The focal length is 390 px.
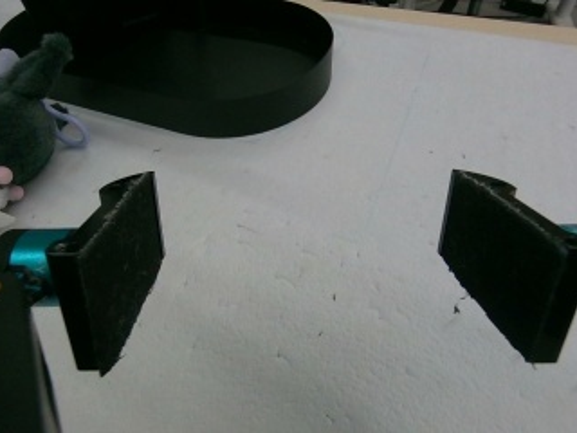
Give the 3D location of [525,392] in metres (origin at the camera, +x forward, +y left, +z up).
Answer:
(0.156, -0.092, -0.068)

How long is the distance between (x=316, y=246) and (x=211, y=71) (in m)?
0.196

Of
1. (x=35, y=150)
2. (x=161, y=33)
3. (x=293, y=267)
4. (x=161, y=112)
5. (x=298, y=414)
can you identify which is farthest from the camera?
(x=161, y=33)

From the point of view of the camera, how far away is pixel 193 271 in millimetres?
197

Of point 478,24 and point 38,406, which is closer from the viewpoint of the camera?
point 38,406

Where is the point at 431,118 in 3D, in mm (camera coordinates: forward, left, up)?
(269, -96, 66)

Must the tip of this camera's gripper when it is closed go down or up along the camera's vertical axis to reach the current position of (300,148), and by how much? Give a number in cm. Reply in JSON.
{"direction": "up", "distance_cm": 5.0}

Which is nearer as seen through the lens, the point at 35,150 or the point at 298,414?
the point at 298,414

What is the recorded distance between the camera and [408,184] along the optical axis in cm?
22.9

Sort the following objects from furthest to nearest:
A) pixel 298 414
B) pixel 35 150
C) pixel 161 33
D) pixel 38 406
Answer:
pixel 161 33
pixel 35 150
pixel 298 414
pixel 38 406

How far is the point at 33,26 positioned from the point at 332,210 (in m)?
0.349

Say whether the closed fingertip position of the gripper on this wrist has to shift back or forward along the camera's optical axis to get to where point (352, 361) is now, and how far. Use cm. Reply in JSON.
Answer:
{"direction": "forward", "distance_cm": 5.3}

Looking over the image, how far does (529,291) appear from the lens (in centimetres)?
8.1

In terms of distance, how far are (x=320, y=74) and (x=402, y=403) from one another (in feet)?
0.678

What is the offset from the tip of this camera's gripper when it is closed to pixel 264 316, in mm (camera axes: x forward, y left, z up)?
(67, 15, -39)

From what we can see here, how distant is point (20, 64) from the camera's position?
0.209m

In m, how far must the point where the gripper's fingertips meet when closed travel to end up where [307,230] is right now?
0.098

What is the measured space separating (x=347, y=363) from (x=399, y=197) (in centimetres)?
10.0

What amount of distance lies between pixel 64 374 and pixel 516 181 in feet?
0.825

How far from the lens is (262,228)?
213mm

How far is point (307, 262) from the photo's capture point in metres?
0.198

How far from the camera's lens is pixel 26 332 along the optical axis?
55mm

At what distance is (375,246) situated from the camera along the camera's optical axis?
0.664 feet

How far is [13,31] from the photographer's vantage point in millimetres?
338

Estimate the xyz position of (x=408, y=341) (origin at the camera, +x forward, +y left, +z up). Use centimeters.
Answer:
(17.0, -5.1, -5.4)

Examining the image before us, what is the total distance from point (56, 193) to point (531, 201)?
277 mm

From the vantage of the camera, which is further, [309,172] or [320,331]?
[309,172]
